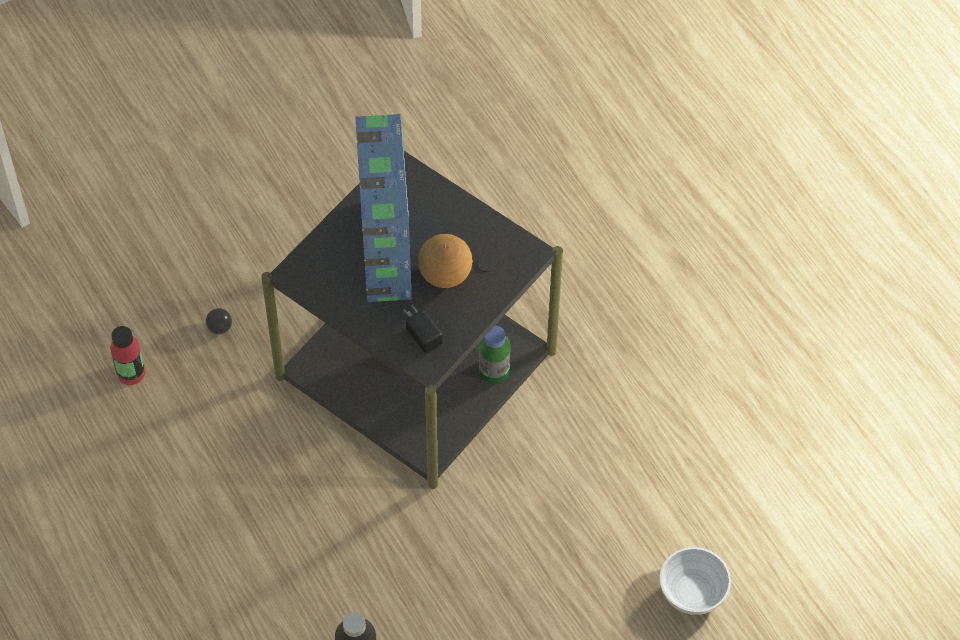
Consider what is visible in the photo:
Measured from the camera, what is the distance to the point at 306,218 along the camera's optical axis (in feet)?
11.809

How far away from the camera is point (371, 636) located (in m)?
3.119

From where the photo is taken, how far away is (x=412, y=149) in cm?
366.9

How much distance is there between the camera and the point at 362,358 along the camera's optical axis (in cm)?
344.9

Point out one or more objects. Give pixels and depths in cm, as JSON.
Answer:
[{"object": "box", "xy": [384, 207], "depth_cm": 302.9}, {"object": "ball", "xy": [218, 321], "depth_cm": 345.8}]

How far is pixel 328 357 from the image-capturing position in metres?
3.450

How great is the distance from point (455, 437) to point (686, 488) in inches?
13.51

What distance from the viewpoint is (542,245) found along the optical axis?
3.244 meters

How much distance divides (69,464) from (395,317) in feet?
1.838

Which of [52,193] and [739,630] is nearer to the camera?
[739,630]

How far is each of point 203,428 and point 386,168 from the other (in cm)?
57.2

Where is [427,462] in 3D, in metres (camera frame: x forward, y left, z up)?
(3.296, 0.075, -0.202)

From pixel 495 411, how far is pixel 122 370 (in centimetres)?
55.1

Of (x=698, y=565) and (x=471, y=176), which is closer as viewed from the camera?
(x=698, y=565)

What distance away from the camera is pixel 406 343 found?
10.368ft

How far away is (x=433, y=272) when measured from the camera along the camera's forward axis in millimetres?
3160

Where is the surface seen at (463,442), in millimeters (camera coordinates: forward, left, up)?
(3377, 24, -178)

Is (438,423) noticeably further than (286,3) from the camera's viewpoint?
No
